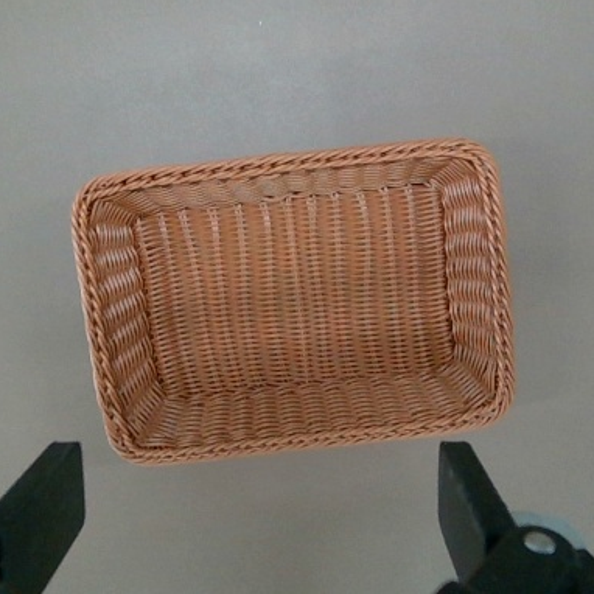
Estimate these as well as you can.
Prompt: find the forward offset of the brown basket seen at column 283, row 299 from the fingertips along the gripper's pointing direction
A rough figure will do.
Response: Around 0.38 m

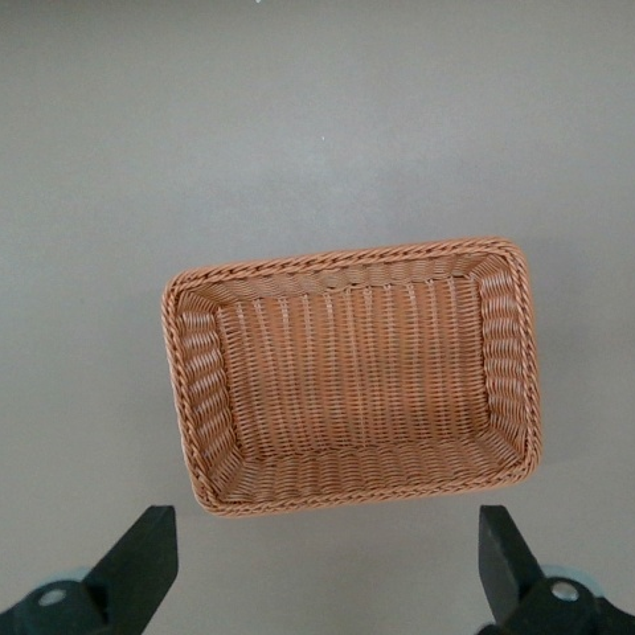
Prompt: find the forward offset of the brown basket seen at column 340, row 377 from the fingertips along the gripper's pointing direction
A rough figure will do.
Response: Around 0.37 m

